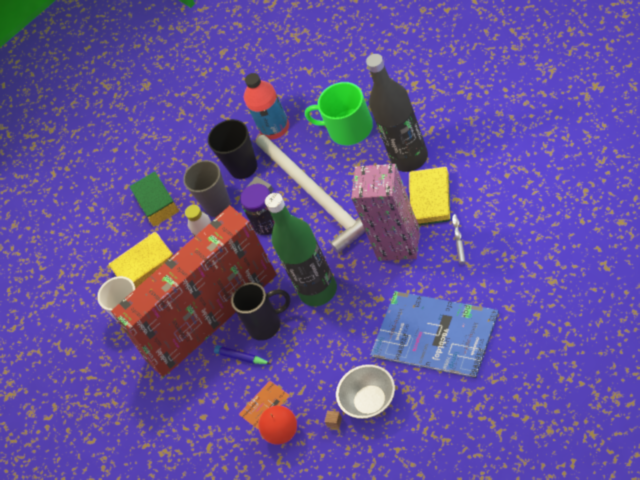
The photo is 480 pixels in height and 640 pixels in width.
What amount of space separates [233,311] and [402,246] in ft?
1.15

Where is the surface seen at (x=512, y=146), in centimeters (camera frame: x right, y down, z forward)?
(37.5, -18.2, 318.7)

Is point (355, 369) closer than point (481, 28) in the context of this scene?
Yes

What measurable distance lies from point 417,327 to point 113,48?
106.0 centimetres

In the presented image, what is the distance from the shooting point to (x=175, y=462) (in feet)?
9.81

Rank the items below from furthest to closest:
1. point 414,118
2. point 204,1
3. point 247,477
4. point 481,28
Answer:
point 204,1 > point 481,28 > point 414,118 > point 247,477

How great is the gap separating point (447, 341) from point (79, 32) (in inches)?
48.45

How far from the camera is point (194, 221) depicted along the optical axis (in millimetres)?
3149

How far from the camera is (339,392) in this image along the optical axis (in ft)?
9.66

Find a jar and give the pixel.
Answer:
(257, 208)

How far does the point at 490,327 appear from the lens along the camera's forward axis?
2964mm

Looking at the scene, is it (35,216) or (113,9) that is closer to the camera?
(35,216)

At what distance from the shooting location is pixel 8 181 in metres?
3.48

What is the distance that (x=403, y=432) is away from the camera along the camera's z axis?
2.90 metres

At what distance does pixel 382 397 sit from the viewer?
294.8 cm

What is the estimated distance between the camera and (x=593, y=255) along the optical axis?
3003 mm

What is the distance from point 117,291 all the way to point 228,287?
237 millimetres

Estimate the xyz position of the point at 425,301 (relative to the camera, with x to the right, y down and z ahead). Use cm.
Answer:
(19.5, 11.4, 303.1)
